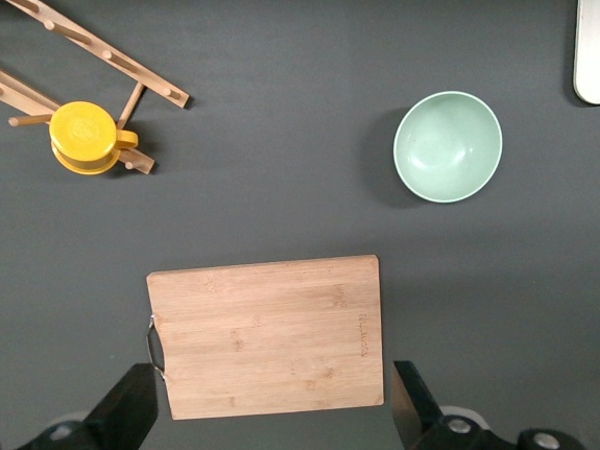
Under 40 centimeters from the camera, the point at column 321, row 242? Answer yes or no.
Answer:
No.
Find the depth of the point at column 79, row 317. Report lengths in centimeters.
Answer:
59.9 centimeters.
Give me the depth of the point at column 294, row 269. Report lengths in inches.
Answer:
22.4 inches.
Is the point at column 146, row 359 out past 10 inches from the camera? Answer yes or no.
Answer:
Yes.
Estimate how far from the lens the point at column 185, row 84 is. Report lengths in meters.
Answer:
0.535 meters.
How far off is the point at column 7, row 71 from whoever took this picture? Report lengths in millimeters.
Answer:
532 millimeters.
